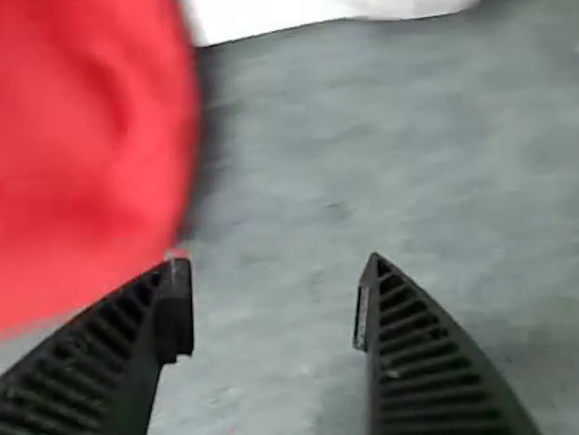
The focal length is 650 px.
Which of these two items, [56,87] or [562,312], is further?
[562,312]

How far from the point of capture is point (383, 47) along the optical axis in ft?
0.76

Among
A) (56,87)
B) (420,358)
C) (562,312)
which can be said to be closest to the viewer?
(420,358)

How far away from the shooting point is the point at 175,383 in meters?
0.28

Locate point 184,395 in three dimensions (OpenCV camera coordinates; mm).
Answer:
(-45, 76, 280)

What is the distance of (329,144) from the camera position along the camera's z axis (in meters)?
0.24

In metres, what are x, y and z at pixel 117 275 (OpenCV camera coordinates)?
(-0.064, 0.022, 0.237)

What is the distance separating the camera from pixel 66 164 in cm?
22.4

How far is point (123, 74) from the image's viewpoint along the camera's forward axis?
0.725 feet

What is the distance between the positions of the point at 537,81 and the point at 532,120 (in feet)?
0.04

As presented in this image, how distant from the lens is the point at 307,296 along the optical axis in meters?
0.27

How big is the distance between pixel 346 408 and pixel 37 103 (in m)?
0.18

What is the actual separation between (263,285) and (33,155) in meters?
0.10

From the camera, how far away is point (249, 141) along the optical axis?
244mm

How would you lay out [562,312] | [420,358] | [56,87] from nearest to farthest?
[420,358]
[56,87]
[562,312]

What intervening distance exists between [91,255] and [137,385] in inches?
5.34

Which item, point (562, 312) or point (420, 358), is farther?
point (562, 312)

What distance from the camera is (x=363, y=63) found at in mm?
235

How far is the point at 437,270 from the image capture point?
0.863ft

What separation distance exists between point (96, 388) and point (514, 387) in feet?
0.74

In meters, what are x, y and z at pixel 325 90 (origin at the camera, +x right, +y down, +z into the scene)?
(0.013, -0.047, 0.238)

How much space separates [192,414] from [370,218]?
11.5cm
